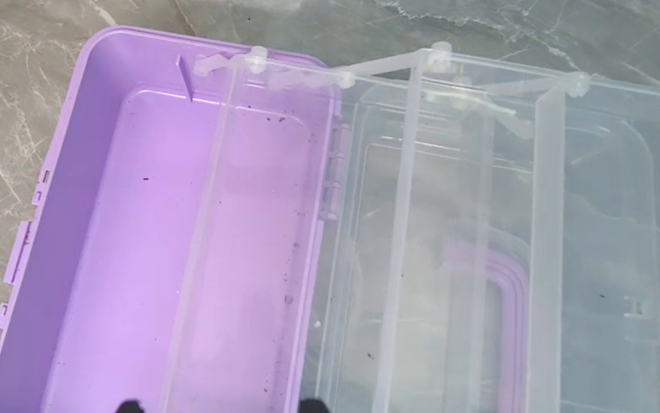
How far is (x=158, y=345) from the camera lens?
1.005ft

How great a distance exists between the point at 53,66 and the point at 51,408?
224 millimetres

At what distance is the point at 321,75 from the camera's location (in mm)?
255

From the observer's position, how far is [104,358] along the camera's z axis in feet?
0.984

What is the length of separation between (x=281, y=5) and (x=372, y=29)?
0.229 feet

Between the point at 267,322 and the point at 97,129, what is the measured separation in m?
0.159

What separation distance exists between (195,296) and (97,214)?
0.086 meters

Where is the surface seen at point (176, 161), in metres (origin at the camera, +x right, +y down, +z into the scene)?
(-0.108, -0.029, 0.327)

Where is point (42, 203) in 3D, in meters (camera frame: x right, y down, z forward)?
(-0.158, -0.001, 0.245)

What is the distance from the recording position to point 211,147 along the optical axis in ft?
1.088

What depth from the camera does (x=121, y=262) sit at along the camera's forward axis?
1.020 ft

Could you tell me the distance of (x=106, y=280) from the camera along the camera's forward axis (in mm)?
308

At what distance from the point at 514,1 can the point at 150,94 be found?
0.275 meters

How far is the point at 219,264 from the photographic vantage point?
1.049 ft

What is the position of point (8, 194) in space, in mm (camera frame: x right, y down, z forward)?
(-228, -6, 310)

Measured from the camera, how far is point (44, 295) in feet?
0.869

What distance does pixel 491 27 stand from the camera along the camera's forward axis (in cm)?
37.8

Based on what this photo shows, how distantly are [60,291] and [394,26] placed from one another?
0.948 feet

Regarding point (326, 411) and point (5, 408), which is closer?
point (326, 411)
